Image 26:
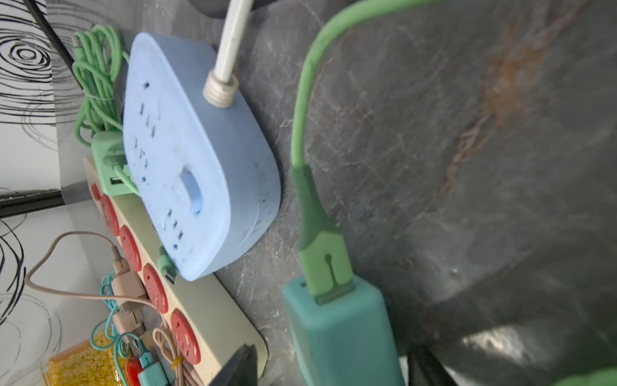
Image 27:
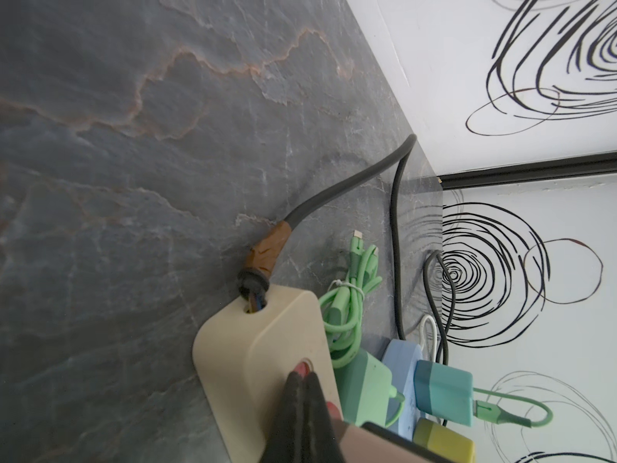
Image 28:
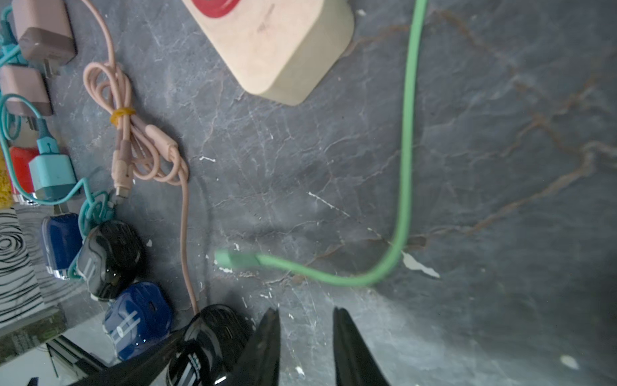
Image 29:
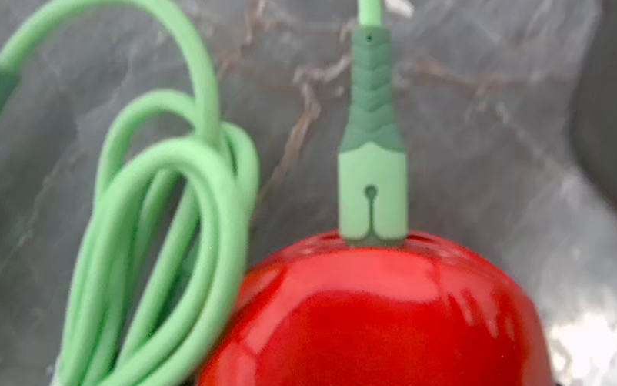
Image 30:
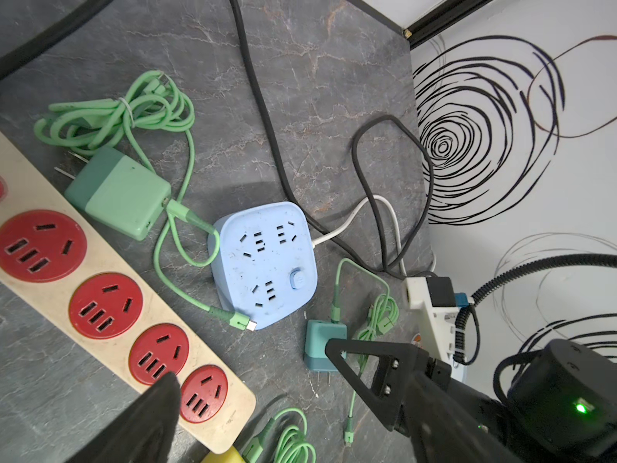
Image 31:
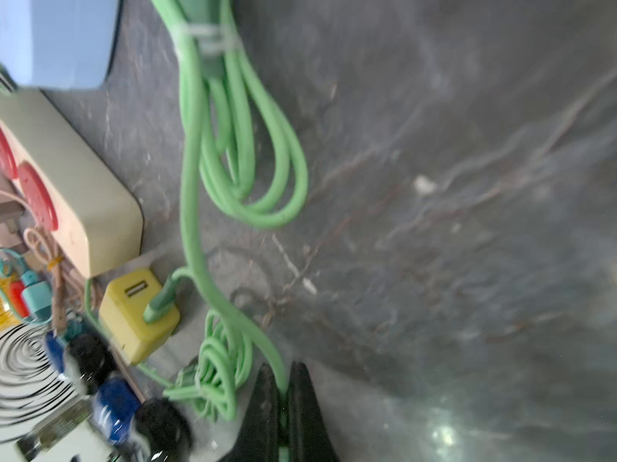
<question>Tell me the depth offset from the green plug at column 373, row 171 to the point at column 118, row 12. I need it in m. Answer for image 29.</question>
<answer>0.026 metres</answer>
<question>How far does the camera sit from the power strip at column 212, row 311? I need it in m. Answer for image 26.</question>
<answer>0.182 metres</answer>
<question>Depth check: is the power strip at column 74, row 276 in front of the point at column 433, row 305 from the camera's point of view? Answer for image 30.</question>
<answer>Yes</answer>
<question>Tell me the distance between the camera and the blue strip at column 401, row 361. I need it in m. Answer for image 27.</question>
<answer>0.247 metres</answer>
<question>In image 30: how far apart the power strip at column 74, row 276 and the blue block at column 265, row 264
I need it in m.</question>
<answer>0.128 metres</answer>
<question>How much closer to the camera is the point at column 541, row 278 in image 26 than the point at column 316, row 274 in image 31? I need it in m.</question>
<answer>0.025 metres</answer>
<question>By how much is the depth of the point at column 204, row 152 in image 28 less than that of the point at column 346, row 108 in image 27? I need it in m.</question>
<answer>0.057 metres</answer>
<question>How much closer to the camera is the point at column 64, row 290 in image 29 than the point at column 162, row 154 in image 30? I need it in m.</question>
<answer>0.087 metres</answer>
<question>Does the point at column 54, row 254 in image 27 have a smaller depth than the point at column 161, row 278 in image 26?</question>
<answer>Yes</answer>
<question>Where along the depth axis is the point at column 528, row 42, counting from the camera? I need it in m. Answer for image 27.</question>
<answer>0.297 metres</answer>
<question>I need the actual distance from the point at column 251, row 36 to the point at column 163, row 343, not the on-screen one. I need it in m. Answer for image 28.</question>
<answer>0.167 metres</answer>
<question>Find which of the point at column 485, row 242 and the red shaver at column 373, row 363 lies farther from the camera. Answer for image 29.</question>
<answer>The point at column 485, row 242</answer>
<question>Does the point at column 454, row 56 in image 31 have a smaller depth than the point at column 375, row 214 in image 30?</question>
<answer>Yes</answer>
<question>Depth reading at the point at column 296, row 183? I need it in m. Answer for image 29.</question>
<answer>0.103 metres</answer>
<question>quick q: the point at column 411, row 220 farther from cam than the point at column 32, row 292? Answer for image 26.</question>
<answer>No</answer>
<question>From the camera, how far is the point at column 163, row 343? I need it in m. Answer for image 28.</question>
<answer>0.139 metres</answer>
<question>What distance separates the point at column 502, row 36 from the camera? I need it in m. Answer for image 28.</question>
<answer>0.073 metres</answer>
